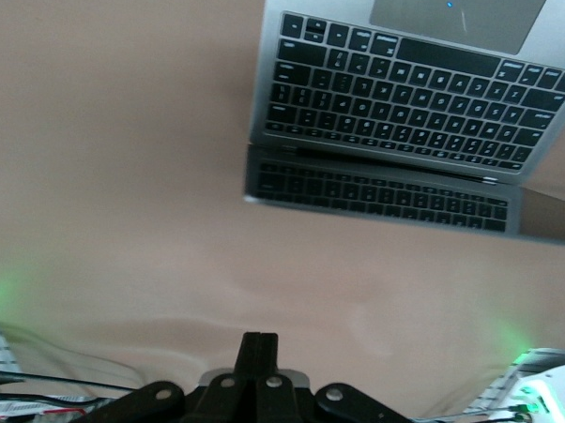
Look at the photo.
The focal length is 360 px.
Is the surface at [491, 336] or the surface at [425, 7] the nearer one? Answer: The surface at [425, 7].
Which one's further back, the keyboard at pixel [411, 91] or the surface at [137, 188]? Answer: The surface at [137, 188].
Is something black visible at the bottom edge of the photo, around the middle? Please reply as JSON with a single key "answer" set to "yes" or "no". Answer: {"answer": "yes"}
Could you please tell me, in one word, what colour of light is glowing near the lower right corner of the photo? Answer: Green
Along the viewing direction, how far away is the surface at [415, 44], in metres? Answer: 0.306 metres.
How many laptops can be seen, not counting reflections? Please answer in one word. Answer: One
